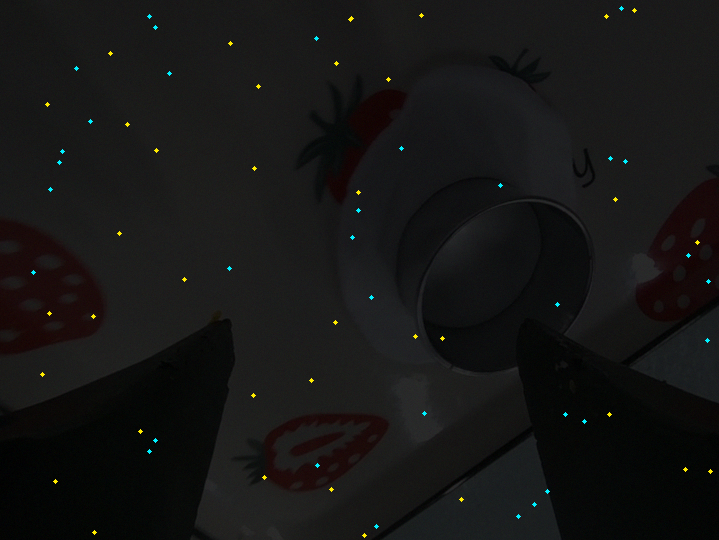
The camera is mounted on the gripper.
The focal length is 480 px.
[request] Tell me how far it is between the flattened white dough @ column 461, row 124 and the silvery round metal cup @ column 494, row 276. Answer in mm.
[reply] ~66mm
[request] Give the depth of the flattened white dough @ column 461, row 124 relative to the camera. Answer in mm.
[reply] ~173mm
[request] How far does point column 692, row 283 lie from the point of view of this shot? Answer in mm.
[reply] ~234mm
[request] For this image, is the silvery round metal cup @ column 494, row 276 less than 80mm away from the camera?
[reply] no
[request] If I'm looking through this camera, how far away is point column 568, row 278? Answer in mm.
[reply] ~190mm
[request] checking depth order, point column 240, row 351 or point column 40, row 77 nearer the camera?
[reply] point column 40, row 77
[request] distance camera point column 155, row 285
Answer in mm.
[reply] ~175mm
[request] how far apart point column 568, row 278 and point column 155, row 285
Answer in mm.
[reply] ~157mm
